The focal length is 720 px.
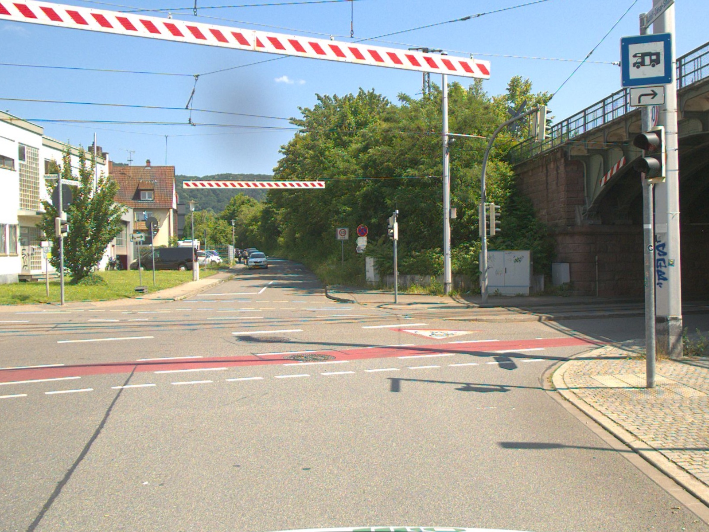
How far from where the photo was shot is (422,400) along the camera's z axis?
27.2 ft

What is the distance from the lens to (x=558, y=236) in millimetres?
29879

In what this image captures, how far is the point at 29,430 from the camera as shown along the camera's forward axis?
266 inches

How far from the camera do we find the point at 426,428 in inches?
273

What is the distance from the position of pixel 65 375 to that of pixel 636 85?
8.20 metres

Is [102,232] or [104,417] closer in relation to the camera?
[104,417]

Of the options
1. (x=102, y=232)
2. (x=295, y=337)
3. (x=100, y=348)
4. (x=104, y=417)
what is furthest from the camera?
(x=102, y=232)

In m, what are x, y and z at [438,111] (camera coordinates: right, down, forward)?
(4.13, -7.26, 35.09)

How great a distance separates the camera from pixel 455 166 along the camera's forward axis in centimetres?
3146

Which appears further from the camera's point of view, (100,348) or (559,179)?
(559,179)

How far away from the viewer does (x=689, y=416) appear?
701cm

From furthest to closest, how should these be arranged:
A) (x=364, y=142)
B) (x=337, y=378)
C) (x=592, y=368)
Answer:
(x=364, y=142) > (x=592, y=368) > (x=337, y=378)

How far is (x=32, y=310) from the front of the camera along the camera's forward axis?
24403mm

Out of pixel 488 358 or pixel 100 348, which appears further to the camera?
pixel 100 348

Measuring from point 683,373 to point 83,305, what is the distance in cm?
2145

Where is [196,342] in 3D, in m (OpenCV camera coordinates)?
(-2.98, 1.38, 13.62)

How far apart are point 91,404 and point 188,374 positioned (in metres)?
2.08

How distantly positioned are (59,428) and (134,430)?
0.70 meters

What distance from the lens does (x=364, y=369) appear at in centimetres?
1067

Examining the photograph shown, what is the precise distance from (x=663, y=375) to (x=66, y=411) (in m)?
7.39

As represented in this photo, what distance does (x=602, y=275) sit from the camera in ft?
93.2

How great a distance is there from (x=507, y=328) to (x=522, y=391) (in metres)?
7.43

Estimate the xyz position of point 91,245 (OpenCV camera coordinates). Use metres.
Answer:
(-11.69, -0.86, 32.15)
